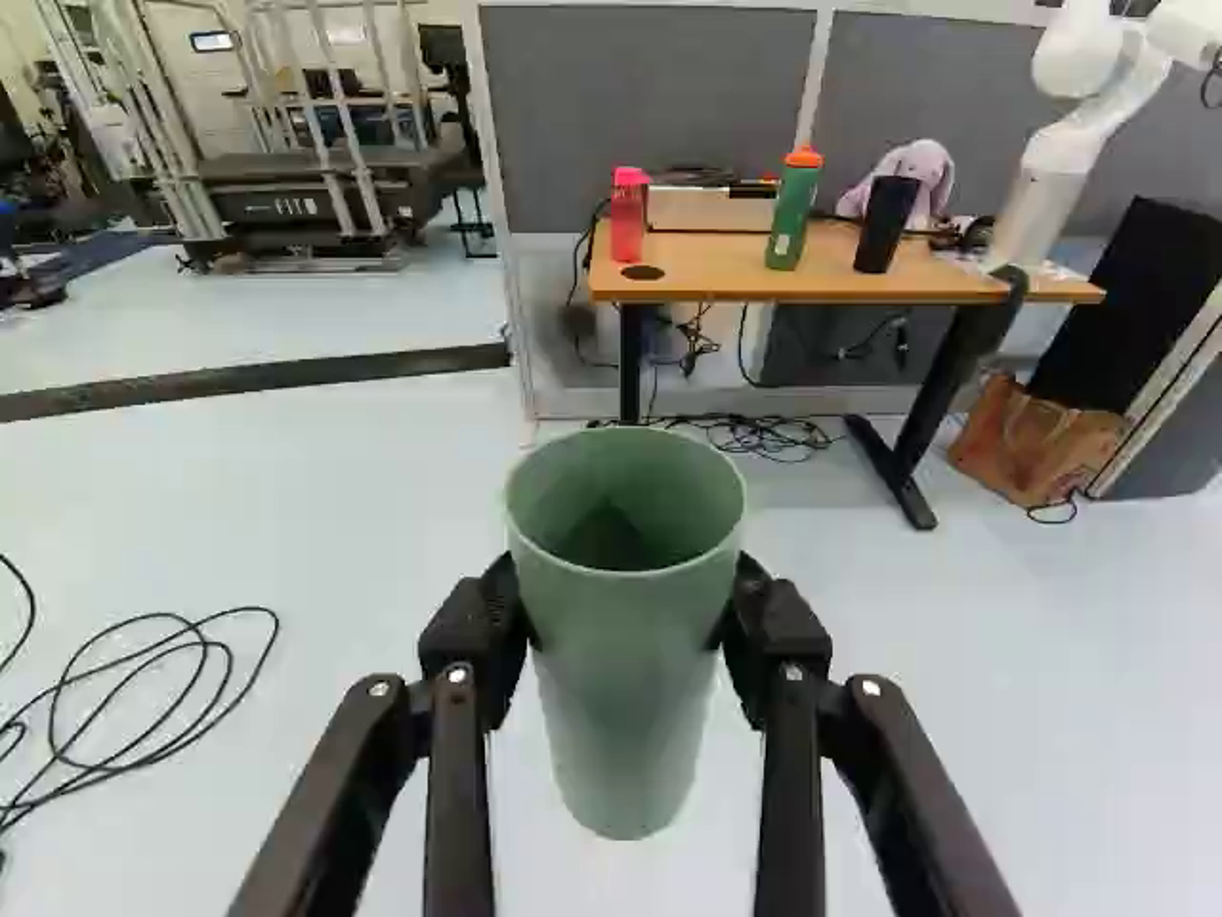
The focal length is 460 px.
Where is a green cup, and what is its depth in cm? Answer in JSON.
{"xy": [625, 514], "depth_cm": 18.5}
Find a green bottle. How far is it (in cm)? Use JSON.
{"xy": [804, 163], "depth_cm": 81.9}
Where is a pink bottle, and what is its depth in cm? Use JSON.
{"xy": [631, 190], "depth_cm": 87.6}
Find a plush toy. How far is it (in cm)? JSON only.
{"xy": [923, 161], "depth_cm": 103.7}
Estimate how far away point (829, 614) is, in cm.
110.5
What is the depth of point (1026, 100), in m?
1.144
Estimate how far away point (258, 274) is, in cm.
302.9
